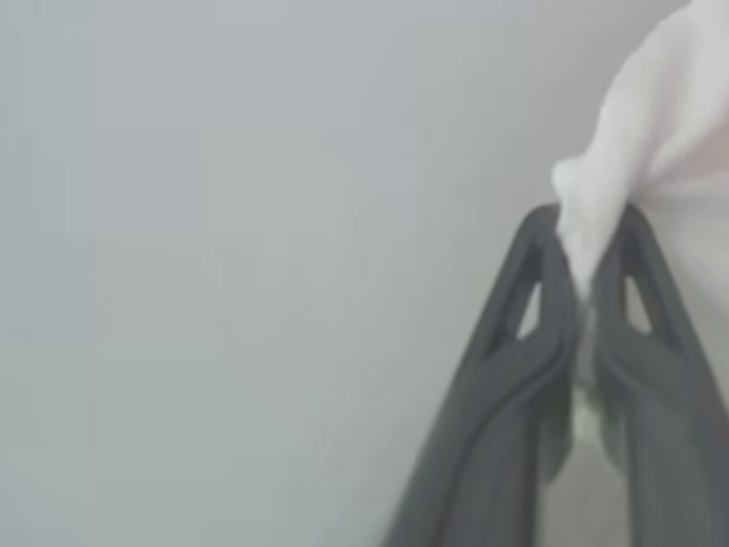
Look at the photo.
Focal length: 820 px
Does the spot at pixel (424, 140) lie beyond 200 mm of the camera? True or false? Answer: True
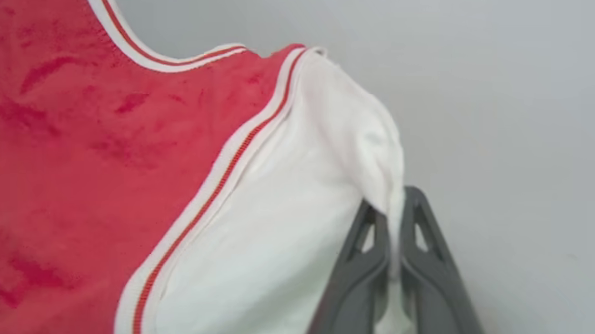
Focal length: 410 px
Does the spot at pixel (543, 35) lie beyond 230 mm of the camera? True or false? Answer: True
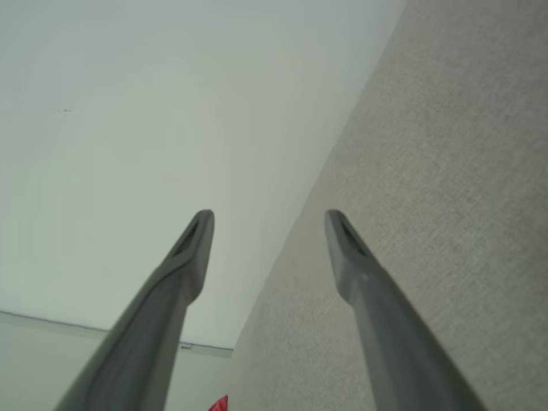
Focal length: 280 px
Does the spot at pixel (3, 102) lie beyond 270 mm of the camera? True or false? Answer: True
